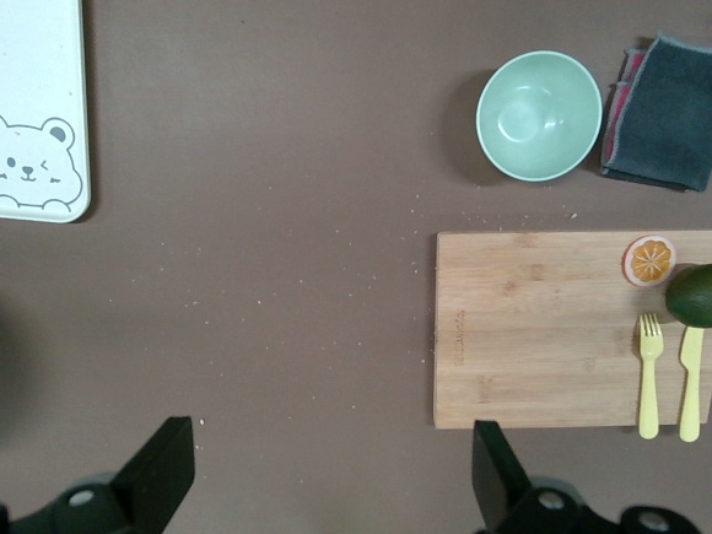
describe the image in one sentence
A top-down view of a brown tabletop scattered with crumbs, with a mint green bowl, folded dark cloths, a white tray with a bear drawing, and a wooden board holding a citrus slice, a dark green fruit and a yellow fork and knife, with black gripper jaws at the bottom.

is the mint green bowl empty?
yes, it's empty

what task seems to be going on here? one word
cleaning

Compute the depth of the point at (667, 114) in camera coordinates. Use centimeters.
47.2

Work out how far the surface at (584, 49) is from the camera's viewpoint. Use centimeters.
47.5

